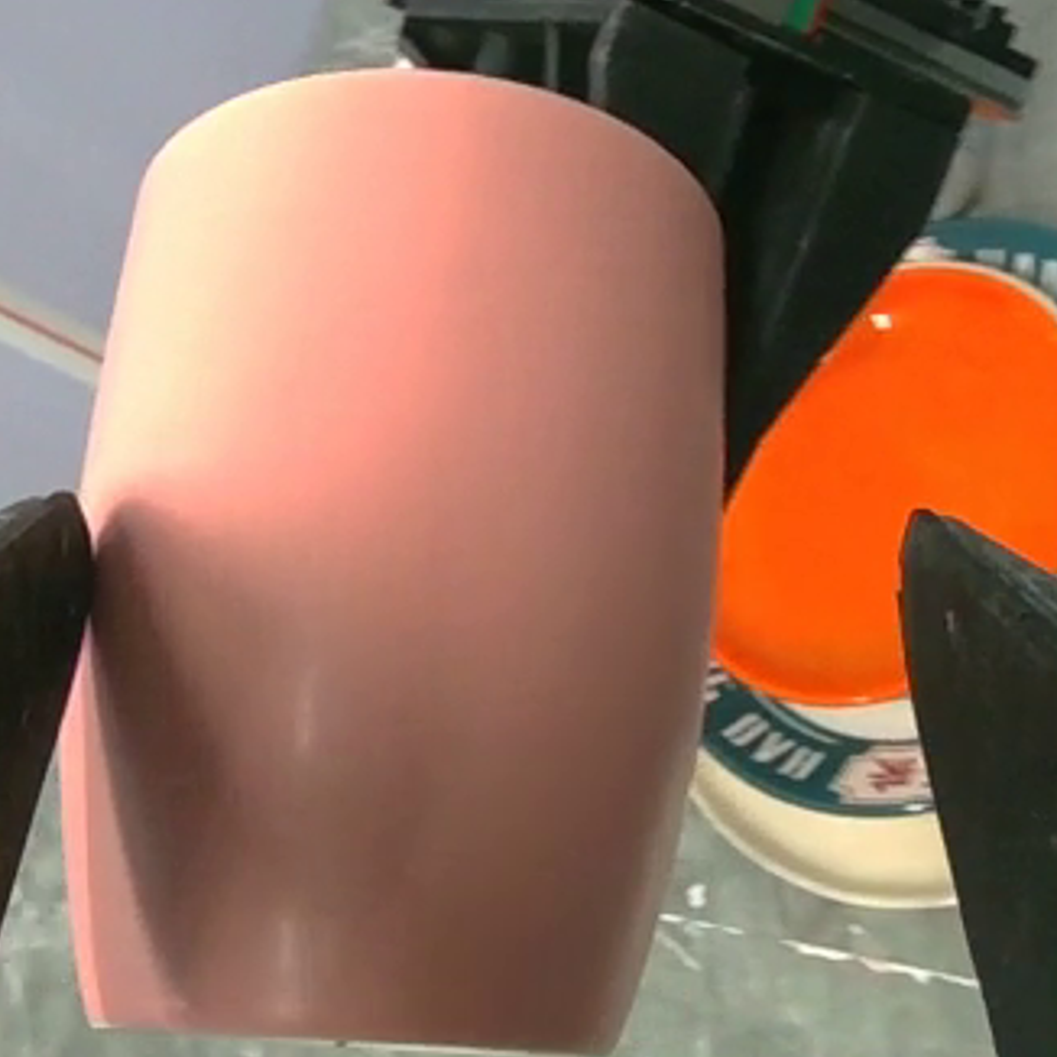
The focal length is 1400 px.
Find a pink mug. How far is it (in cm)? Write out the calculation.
Pixel: (406, 449)
Endpoints: (359, 1038), (434, 71)
Size in pixels = sqrt((434 - 359)^2 + (1038 - 71)^2) = 970 px
True size ≈ 10.1 cm
Depth = focal length * true size / size in pixels = 1400 * 10.1 / 970 = 14.6 cm
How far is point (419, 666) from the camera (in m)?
0.142
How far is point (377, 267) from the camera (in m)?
0.149
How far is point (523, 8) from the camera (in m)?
0.211
